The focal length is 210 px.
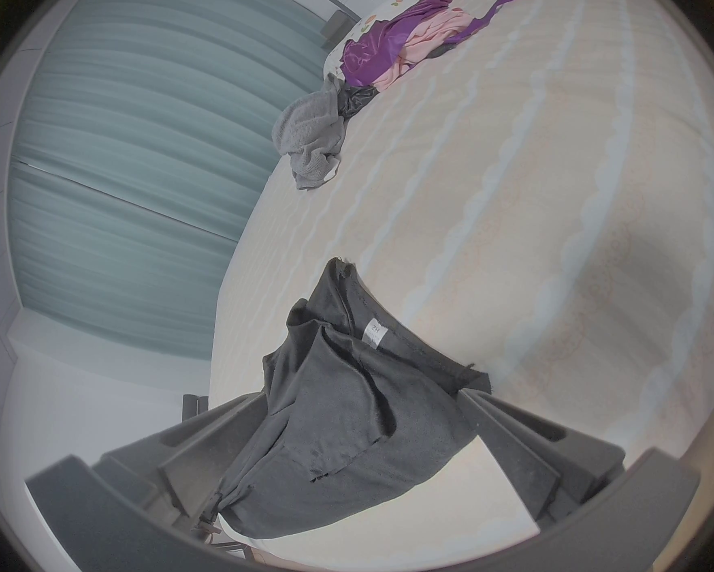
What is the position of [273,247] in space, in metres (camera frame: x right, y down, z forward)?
(-0.200, -0.094, 0.483)

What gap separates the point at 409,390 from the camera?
0.13 meters

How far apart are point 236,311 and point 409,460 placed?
691mm

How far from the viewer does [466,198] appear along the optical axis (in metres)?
0.14

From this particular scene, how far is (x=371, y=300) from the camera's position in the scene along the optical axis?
188 millimetres

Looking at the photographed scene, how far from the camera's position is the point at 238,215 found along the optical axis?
138.9cm

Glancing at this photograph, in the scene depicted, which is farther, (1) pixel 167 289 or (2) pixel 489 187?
(1) pixel 167 289

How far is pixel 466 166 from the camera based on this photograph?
150mm

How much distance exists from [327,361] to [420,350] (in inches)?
3.47

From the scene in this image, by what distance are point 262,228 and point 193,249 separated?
1.18 metres

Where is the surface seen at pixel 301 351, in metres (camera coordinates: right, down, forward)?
(-0.061, 0.071, 0.219)

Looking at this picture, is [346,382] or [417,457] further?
[346,382]

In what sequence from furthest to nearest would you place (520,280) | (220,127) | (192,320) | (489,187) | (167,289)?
(192,320) → (167,289) → (220,127) → (489,187) → (520,280)

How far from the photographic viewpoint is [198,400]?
5.726 feet

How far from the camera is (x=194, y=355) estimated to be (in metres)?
1.99

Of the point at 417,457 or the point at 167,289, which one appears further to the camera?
the point at 167,289

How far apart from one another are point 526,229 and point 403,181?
0.442 feet

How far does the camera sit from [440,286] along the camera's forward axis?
0.14 m

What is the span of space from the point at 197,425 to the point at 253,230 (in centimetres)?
94.5

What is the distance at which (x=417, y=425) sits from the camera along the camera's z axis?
0.374 ft

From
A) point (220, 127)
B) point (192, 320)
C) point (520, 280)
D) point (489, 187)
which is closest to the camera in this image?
point (520, 280)

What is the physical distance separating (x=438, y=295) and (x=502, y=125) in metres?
0.16

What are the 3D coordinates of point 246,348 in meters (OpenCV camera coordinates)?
(-0.260, 0.144, 0.446)
